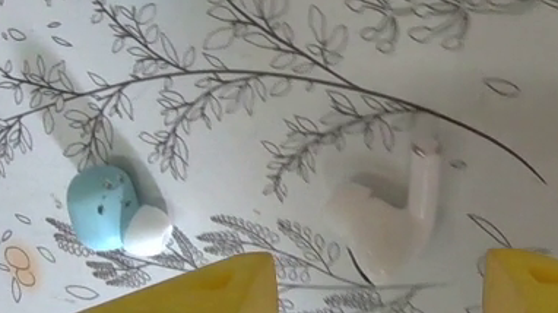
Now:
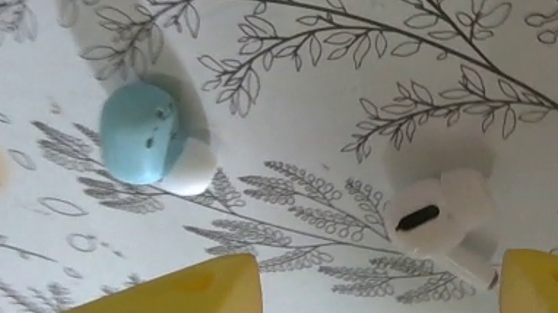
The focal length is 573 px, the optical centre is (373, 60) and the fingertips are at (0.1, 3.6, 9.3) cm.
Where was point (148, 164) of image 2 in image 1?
[106, 230]
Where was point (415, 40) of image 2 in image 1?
[284, 78]
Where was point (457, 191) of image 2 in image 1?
[371, 212]
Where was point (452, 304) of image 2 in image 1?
out of view
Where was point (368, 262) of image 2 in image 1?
[323, 302]
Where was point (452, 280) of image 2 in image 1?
[402, 309]
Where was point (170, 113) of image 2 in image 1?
[119, 184]
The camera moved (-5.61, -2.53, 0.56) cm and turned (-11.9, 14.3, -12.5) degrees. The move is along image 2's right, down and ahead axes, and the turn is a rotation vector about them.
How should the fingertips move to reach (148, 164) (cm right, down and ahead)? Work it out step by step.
In image 1: (106, 230)
Lens distortion: small
Corrected for the turn = (106, 230) rotated by (11.9, -14.3, 12.5) degrees = (-106, 38)
Disparity in x = -106 − 148 = -254 px
Pixels from centre = -106 − 373 = -479 px
Depth = (focal length × move right − pixels from centre × move ahead) ÷ disparity = (573 × (-5.61) − (-479) × 0.56) ÷ (-254) = (-3214.53 − (-268.24)) ÷ (-254) = -2946.29 ÷ (-254) = 11.6 cm
Right of the camera = (x − centre x) × depth ÷ focal length = (148 − 373) × 11.6 ÷ 573 = -4.6 cm
Down from the camera = (y − centre y) × depth ÷ focal length = (164 − 60) × 11.6 ÷ 573 = 2.1 cm
From the fingertips = (right, down, depth) − fingertips = (-4.6, 2.1, 11.6) − (0.1, 3.6, 9.3) = (-4.7, -1.5, 2.3) cm
Between the fingers? no
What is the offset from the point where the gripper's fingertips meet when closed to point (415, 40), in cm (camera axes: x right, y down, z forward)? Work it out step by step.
In image 1: (284, 78)
Lens distortion: small
Corrected for the turn = (284, 78) rotated by (11.9, -14.3, 12.5) degrees = (137, -83)
Disparity in x = 137 − 415 = -278 px
Pixels from centre = 137 − 373 = -236 px
Depth = (focal length × move right − pixels from centre × move ahead) ÷ disparity = (573 × (-5.61) − (-236) × 0.56) ÷ (-278) = (-3214.53 − (-132.16)) ÷ (-278) = -3082.37 ÷ (-278) = 11.1 cm
Right of the camera = (x − centre x) × depth ÷ focal length = (415 − 373) × 11.1 ÷ 573 = 0.8 cm
Down from the camera = (y − centre y) × depth ÷ focal length = (40 − 60) × 11.1 ÷ 573 = -0.4 cm
From the fingertips = (right, down, depth) − fingertips = (0.8, -0.4, 11.1) − (0.1, 3.6, 9.3) = (0.7, -4.0, 1.8) cm
Between the fingers? no
